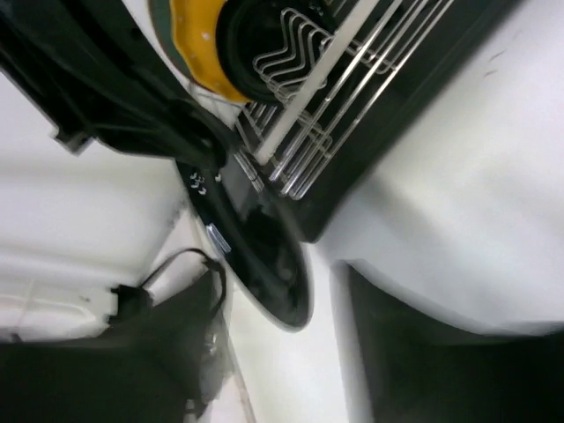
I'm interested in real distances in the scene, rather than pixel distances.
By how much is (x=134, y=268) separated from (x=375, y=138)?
762 millimetres

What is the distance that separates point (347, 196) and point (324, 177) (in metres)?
0.04

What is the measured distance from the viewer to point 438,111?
35.0 centimetres

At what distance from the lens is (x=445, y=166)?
1.075 feet

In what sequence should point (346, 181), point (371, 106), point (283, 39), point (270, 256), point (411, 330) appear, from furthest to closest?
point (283, 39) > point (346, 181) > point (371, 106) > point (270, 256) > point (411, 330)

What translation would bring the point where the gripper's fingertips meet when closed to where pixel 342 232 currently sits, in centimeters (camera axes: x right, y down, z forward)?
(6.6, -0.2, 25.7)

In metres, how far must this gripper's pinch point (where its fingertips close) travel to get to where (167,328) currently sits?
0.08

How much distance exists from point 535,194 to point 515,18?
172 millimetres

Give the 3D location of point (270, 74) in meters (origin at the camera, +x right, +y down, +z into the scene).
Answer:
(-0.022, -0.176, 0.431)

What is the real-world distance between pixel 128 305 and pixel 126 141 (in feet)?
1.08

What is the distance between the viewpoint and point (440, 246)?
12.22 inches

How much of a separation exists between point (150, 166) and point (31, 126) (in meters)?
0.21

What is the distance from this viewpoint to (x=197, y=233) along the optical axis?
0.70m

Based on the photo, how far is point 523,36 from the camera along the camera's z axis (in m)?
0.30

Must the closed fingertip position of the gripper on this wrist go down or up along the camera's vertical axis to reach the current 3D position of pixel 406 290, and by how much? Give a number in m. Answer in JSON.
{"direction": "down", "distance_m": 0.048}

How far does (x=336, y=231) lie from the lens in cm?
41.4

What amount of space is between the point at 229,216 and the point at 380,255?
0.21 m

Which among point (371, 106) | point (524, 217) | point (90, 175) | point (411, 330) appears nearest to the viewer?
point (411, 330)

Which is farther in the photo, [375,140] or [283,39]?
[283,39]

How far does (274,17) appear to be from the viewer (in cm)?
41.2

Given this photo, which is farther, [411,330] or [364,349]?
[364,349]

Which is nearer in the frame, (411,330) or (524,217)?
(411,330)

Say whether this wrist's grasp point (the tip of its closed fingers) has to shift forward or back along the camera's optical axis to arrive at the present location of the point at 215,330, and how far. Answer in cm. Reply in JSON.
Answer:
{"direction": "back", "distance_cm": 3.6}

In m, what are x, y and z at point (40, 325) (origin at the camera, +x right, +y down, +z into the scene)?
(-0.291, 0.129, 0.403)

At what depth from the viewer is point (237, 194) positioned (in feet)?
0.61

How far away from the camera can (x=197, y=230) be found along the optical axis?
702mm

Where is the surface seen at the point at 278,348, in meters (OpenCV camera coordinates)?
(-0.013, 0.167, 0.436)
